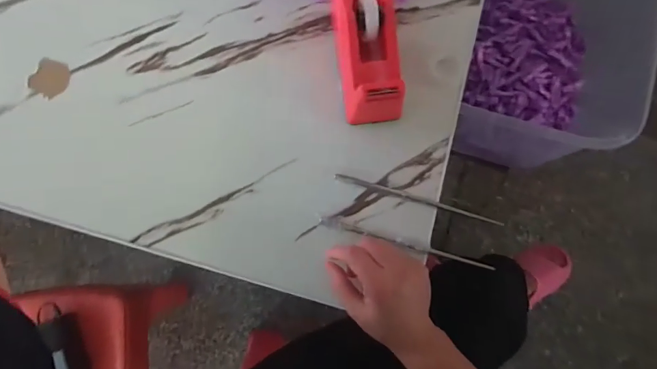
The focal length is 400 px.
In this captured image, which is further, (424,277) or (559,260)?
(559,260)

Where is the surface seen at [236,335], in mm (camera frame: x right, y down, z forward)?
(-245, 403, 1081)

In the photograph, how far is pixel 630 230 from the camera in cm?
115.9

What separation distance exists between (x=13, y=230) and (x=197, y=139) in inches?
38.36

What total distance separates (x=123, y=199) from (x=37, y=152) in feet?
0.349

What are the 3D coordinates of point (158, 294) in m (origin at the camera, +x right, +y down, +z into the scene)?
(-0.463, 0.300, 1.094)

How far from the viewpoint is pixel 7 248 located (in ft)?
3.639

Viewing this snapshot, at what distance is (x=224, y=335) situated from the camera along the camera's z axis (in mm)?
1081

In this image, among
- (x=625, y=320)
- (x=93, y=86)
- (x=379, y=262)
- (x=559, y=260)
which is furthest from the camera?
(x=625, y=320)

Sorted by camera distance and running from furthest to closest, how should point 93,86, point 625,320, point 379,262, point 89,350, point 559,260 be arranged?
point 625,320
point 559,260
point 89,350
point 93,86
point 379,262

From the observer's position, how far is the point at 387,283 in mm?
366

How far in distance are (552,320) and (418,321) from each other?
3.306ft

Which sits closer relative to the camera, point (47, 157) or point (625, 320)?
point (47, 157)

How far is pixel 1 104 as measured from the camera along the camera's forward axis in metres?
0.447

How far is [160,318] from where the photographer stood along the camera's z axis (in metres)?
1.085

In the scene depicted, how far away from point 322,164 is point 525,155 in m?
0.484

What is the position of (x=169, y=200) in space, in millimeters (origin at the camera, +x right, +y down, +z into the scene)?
(-204, 20, 511)

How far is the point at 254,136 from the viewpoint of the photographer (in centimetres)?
49.9

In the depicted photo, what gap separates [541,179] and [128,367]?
3.865 feet

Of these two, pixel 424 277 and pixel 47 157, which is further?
pixel 47 157

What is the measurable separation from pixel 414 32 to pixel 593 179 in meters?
1.031

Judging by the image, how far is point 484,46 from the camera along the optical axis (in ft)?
2.518

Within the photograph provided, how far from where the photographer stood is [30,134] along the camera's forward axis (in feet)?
1.469
